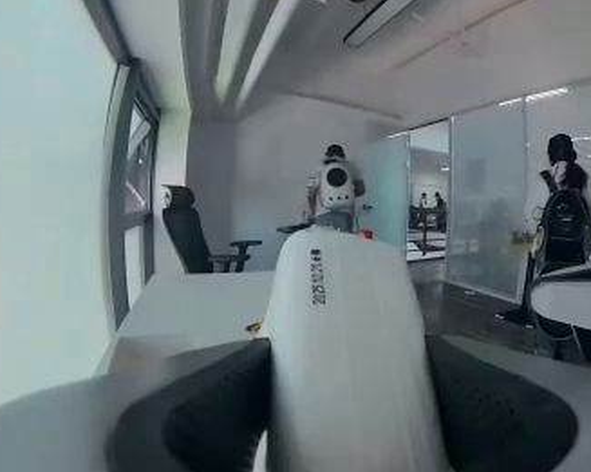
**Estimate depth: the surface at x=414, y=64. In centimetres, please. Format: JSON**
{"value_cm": 355.0}

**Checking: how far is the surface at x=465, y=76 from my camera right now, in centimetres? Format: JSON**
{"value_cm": 274.5}

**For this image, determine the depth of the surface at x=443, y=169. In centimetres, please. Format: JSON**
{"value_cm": 369.3}

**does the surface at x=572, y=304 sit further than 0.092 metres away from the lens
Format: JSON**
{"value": true}

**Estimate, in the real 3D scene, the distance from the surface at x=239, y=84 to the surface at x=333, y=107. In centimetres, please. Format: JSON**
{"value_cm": 175.7}

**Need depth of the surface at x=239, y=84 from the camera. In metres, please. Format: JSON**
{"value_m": 2.216}

